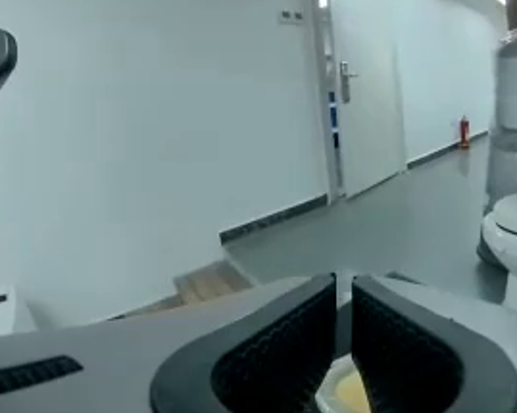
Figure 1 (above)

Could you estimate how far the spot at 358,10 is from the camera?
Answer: I'd say 1.95 m.
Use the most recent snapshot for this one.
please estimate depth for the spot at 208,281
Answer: The camera is 1.84 m from the spot at 208,281.
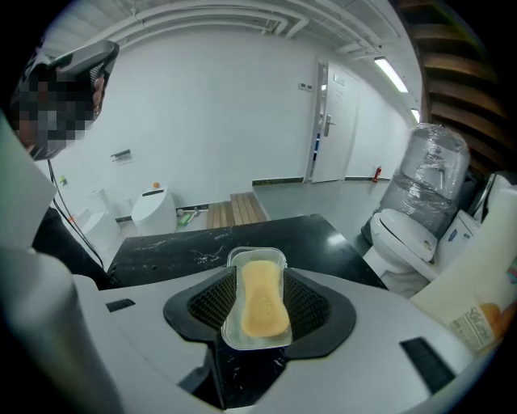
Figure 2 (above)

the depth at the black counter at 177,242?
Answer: It's 0.22 m away.
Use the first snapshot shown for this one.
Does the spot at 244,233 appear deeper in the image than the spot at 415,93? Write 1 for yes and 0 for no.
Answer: 0
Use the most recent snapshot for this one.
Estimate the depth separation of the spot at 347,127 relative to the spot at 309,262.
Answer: My estimate is 1.43 m.
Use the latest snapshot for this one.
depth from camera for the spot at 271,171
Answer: Depth: 1.85 m.
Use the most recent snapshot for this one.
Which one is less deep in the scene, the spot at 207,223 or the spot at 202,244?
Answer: The spot at 202,244 is closer to the camera.
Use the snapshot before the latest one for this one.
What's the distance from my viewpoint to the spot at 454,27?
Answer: 2.67 m or so.
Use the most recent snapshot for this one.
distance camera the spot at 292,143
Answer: Maybe 1.66 m.
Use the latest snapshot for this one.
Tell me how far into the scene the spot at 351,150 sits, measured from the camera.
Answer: I'd estimate 1.93 m.
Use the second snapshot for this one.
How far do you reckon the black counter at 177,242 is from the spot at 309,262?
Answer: ~0.26 m
